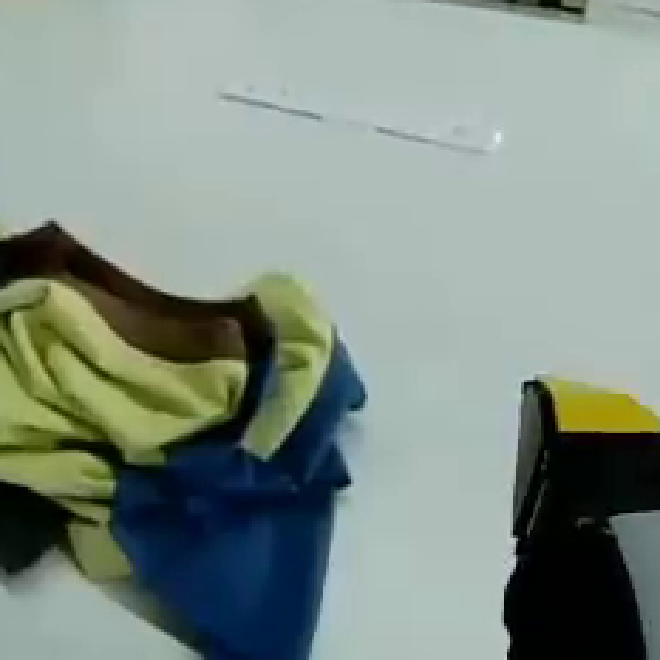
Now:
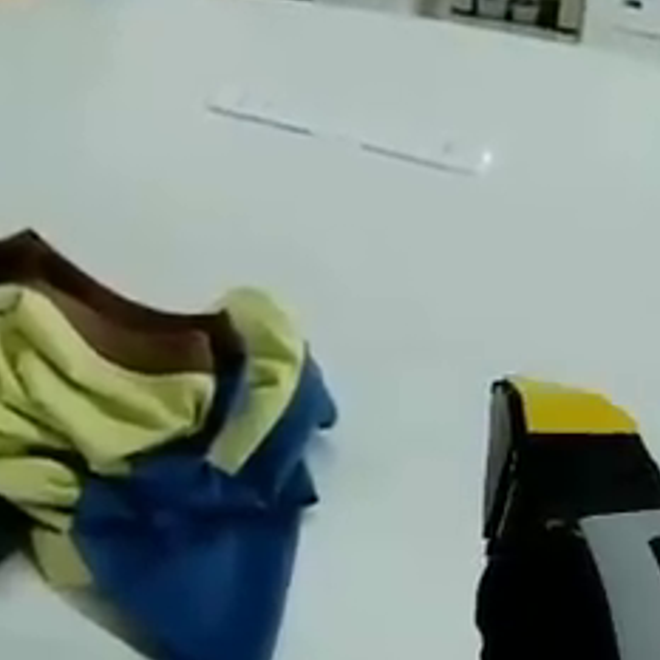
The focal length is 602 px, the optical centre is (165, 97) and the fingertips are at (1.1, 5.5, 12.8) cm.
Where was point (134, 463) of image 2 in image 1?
[169, 452]
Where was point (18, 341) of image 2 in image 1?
[47, 334]
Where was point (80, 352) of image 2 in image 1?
[110, 343]
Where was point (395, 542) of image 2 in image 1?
[427, 522]
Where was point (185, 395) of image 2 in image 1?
[218, 382]
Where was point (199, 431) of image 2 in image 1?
[232, 418]
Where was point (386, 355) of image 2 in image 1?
[410, 336]
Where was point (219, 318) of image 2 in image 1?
[248, 304]
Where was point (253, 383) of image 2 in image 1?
[283, 368]
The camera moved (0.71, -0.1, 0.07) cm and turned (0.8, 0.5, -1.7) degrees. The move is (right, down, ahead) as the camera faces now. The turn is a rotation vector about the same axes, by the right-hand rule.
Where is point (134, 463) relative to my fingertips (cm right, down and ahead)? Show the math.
Same point in image 1: (169, 452)
Lens distortion: too large to triangulate
Depth: about 19.8 cm
Right of the camera: about -1.2 cm
Down from the camera: about 13.9 cm
Offset = (right, down, depth) - fingertips = (-1.2, 13.9, 19.8) - (1.1, 5.5, 12.8) = (-2.3, 8.4, 7.0) cm
Between the fingers? no
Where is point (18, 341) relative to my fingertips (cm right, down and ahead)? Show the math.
Same point in image 1: (47, 334)
Lens distortion: too large to triangulate
Depth: about 24.1 cm
Right of the camera: about -6.4 cm
Down from the camera: about 10.6 cm
Offset = (right, down, depth) - fingertips = (-6.4, 10.6, 24.1) - (1.1, 5.5, 12.8) = (-7.5, 5.1, 11.3) cm
Between the fingers? no
